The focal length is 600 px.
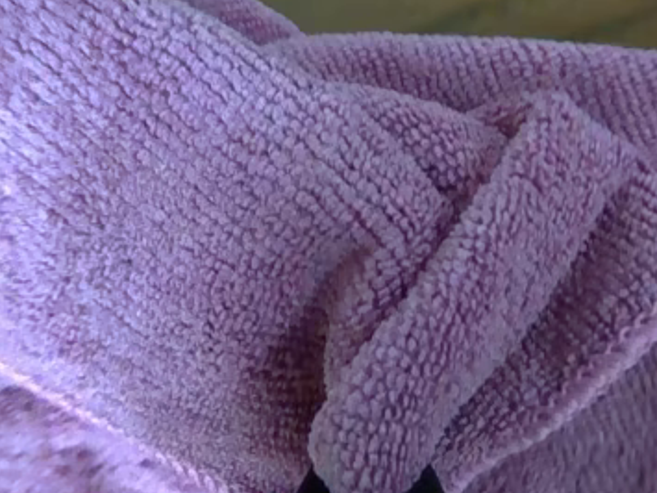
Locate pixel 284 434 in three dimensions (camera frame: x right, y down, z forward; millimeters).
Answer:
(-7, 30, 97)

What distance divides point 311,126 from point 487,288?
3.5 centimetres

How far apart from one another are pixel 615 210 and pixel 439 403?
0.125 feet

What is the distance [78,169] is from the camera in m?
0.096

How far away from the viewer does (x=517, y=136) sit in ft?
0.279

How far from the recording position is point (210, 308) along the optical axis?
96mm

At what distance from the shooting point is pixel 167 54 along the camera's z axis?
9.1 cm

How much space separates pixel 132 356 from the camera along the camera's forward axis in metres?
0.100

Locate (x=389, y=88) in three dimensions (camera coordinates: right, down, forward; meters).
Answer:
(0.011, -0.027, 0.102)

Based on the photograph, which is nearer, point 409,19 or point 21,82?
point 21,82

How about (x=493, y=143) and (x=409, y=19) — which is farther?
(x=409, y=19)

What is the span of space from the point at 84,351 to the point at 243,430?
0.029 metres

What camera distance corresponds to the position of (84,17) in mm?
92

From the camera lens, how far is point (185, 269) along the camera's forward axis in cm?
9.6

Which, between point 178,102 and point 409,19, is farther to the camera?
point 409,19

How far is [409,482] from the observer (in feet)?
0.233

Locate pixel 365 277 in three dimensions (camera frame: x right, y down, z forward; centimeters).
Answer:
(0.6, 0.5, 8.9)

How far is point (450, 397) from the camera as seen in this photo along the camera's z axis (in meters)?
0.075

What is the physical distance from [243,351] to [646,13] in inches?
3.49

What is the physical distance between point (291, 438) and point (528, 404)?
0.124 feet

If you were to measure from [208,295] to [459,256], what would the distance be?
4.1 centimetres
